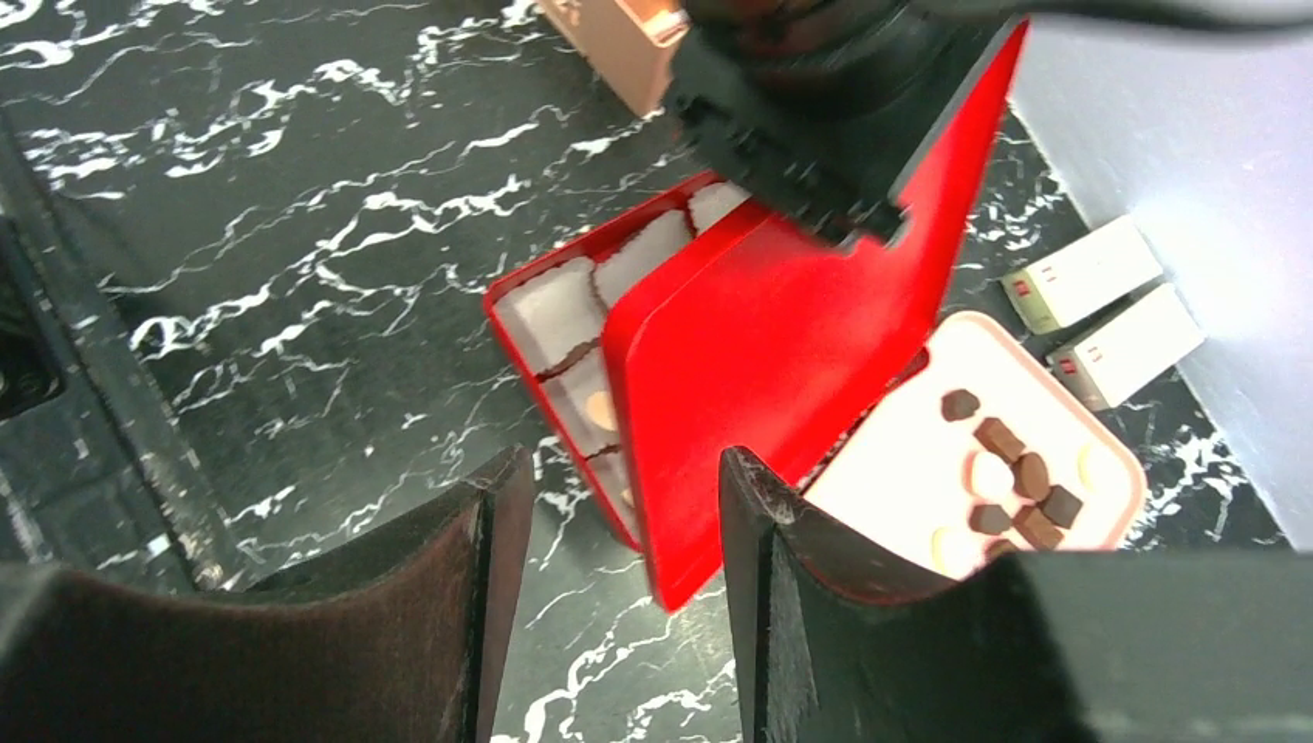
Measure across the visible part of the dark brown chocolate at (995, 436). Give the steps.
Physical span ≈ 3.9 cm
Endpoints: (982, 423), (1018, 459)
Apparent span = √((1018 − 982)² + (459 − 423)²) = 51 px
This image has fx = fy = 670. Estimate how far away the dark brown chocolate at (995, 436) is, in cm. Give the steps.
Distance from the camera = focal length × physical span / apparent span = 670 × 3.9 / 51 = 51.2 cm
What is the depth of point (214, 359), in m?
0.44
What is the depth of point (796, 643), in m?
0.07
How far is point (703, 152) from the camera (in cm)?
19.1
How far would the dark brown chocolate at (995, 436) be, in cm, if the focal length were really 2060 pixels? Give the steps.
Distance from the camera = focal length × physical span / apparent span = 2060 × 3.9 / 51 = 157.5 cm
